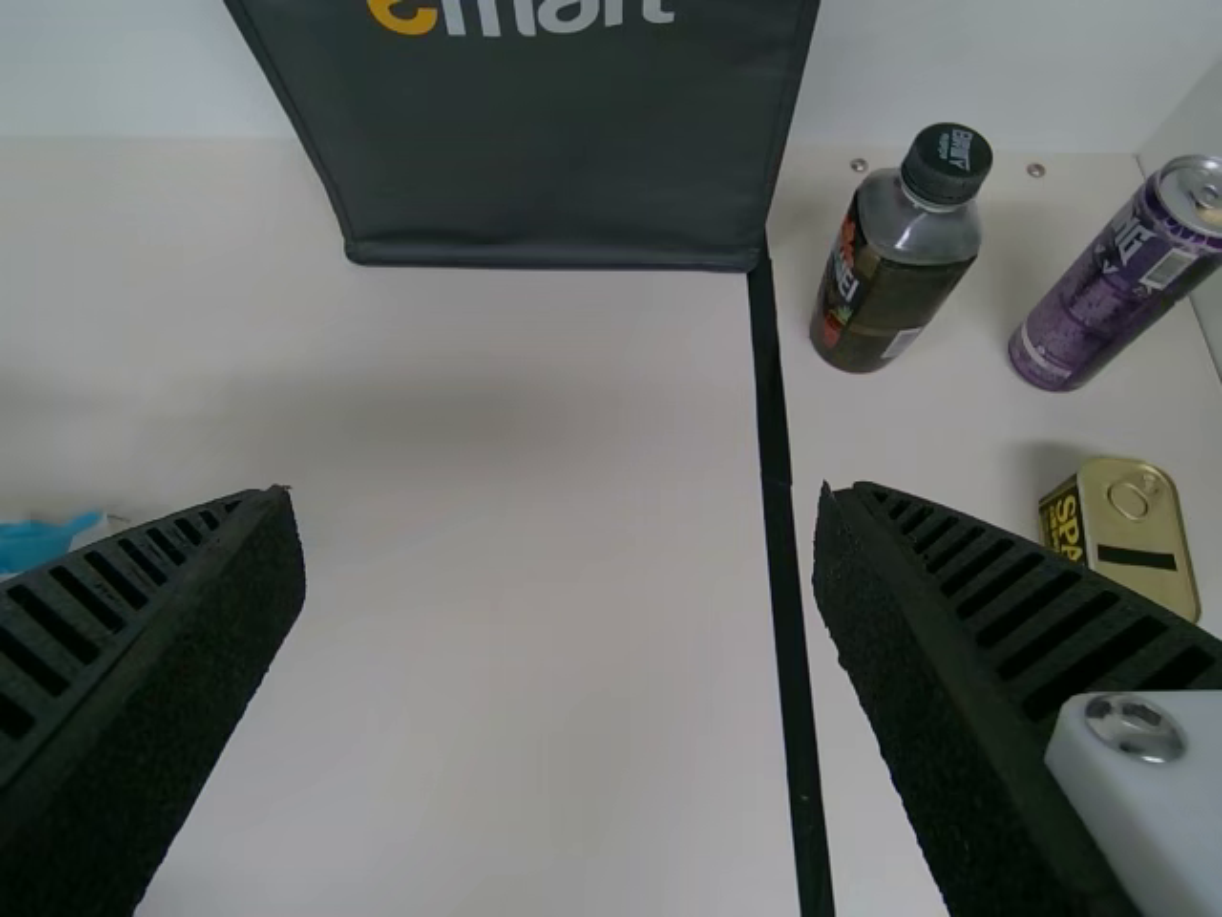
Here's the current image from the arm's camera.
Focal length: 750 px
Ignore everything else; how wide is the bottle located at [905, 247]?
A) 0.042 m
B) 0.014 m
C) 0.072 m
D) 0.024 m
C)

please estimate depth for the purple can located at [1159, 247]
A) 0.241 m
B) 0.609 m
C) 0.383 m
C)

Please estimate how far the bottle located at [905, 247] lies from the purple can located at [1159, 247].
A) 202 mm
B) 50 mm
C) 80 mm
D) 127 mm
D)

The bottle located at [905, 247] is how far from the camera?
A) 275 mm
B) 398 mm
B)

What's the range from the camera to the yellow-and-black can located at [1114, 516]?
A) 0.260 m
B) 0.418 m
B)

